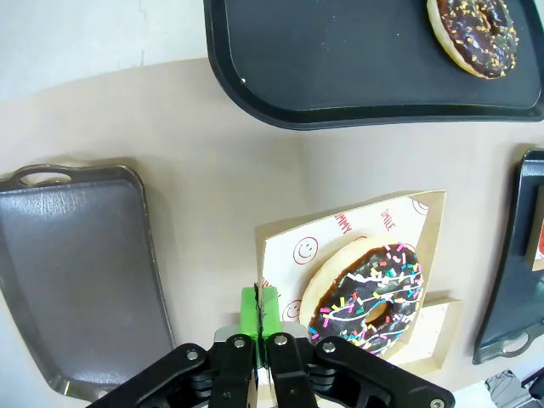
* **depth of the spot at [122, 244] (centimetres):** 34.5
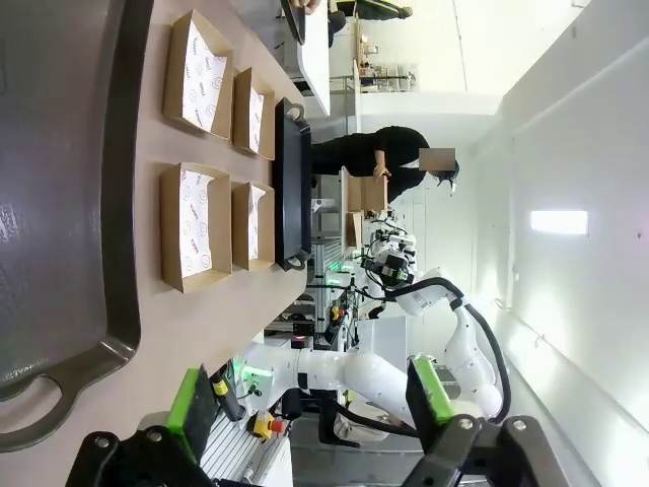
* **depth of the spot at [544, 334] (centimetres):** 297.3
